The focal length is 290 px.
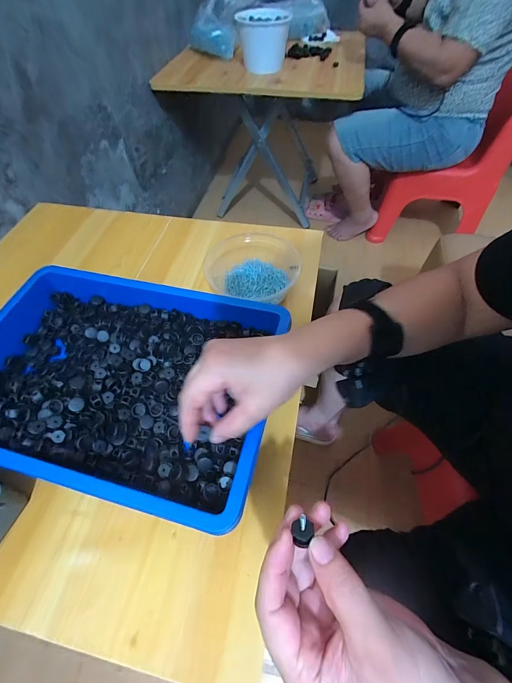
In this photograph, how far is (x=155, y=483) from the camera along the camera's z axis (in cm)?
29.5

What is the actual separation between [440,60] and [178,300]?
0.95 metres

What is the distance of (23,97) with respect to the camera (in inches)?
22.64

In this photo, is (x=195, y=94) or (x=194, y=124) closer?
(x=195, y=94)

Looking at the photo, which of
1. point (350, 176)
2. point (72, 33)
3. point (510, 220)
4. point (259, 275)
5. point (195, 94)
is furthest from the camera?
point (510, 220)

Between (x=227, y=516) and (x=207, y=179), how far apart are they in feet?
4.78

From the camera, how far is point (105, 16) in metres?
0.70

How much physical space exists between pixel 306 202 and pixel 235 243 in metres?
0.97

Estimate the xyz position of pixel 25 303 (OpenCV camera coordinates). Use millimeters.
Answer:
(-319, -51, 409)

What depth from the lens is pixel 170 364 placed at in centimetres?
36.9

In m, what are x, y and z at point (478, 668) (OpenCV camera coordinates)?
(0.138, 0.203, 0.175)

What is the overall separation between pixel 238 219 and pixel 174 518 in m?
1.47

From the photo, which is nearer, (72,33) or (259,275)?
(259,275)

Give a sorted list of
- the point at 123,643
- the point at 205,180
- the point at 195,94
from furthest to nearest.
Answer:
the point at 205,180 → the point at 195,94 → the point at 123,643

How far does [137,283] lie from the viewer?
15.75 inches

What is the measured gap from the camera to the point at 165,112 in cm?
106.4

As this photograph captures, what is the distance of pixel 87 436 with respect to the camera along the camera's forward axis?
1.053 feet

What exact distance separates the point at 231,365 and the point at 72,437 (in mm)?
225

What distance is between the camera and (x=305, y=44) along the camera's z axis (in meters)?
1.09

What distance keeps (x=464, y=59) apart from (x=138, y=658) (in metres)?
1.28

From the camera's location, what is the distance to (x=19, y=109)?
1.880 ft

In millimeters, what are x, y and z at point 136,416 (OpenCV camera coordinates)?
(-140, 89, 341)

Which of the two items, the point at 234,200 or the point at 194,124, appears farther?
the point at 234,200
